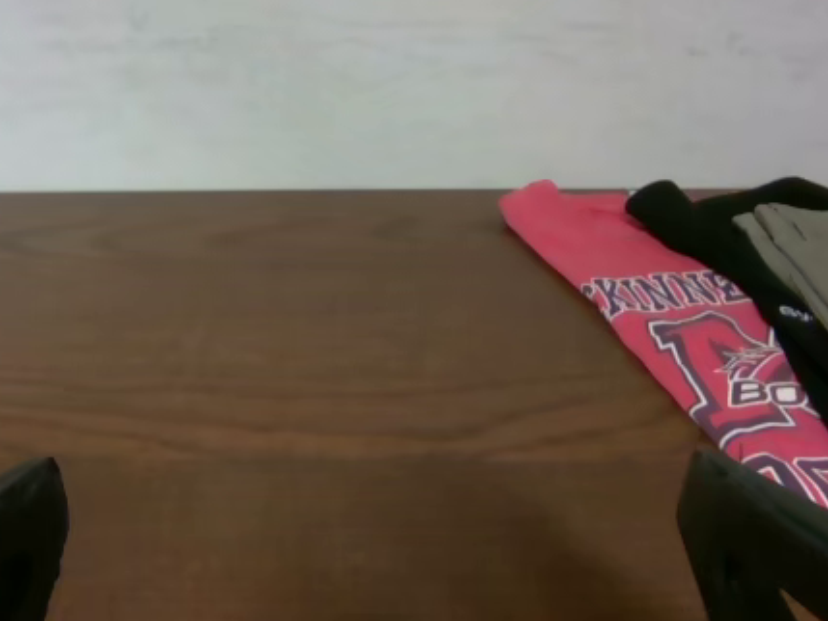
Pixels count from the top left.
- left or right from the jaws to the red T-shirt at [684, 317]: Right
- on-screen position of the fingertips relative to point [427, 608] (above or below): Above
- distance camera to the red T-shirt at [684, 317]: 16 inches
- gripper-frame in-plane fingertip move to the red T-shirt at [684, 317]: 8 inches right, then 5 inches down
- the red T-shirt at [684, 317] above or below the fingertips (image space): Above
